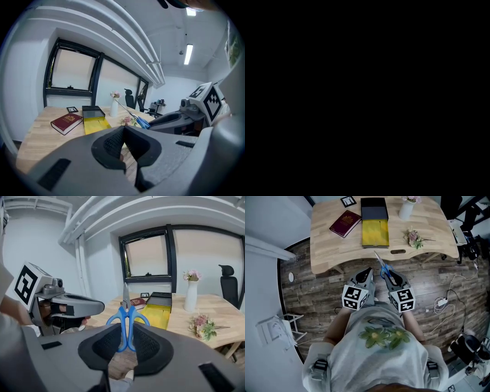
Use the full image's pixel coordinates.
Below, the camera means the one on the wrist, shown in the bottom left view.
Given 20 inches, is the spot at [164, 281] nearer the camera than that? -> no
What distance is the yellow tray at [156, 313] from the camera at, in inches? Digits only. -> 18.8
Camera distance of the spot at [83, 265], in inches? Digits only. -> 49.2
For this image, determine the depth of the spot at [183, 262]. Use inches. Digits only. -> 31.4
